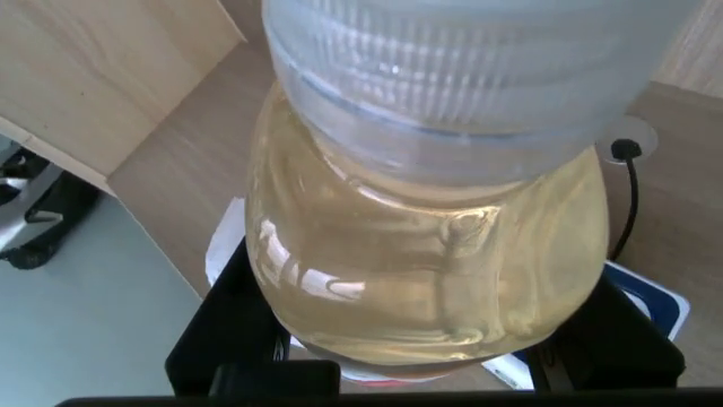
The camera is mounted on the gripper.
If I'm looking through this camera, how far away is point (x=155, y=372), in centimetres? Around 118.0 cm
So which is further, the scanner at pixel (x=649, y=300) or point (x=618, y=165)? Point (x=618, y=165)
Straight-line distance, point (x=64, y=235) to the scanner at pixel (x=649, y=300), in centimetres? Around 199.1 cm
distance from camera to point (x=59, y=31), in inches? Around 18.6 in
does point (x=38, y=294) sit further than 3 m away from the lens Nope
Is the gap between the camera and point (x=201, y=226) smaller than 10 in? Nope
